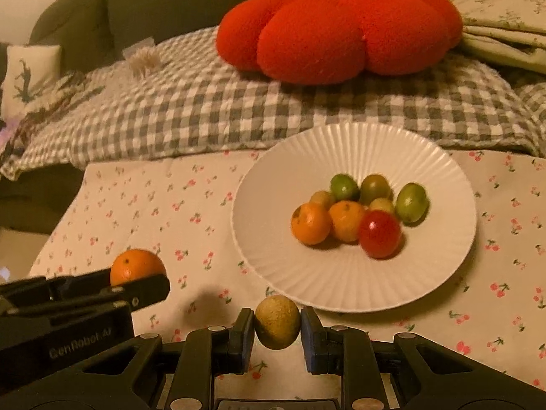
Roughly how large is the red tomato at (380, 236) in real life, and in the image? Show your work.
Real size: about 3.9 cm
Endpoints: (377, 259), (384, 211)
Size in pixels = sqrt((384 - 377)^2 + (259 - 211)^2) = 49 px
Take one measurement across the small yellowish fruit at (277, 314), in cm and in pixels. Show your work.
Real size: about 2.4 cm
Endpoints: (277, 294), (277, 350)
Size in pixels = 350 - 294 = 56 px
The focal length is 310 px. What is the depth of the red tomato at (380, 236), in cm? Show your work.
Distance from the camera = focal length * real size / size in pixels = 310 * 3.9 / 49 = 24.7 cm
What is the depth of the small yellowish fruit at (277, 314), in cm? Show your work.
Distance from the camera = focal length * real size / size in pixels = 310 * 2.4 / 56 = 13.3 cm
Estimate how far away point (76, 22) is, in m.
0.766
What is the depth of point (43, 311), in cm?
11.5
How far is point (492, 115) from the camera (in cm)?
28.6
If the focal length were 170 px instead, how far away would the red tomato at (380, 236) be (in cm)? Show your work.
Distance from the camera = focal length * real size / size in pixels = 170 * 3.9 / 49 = 13.5 cm
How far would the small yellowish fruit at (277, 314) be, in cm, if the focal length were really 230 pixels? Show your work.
Distance from the camera = focal length * real size / size in pixels = 230 * 2.4 / 56 = 9.9 cm
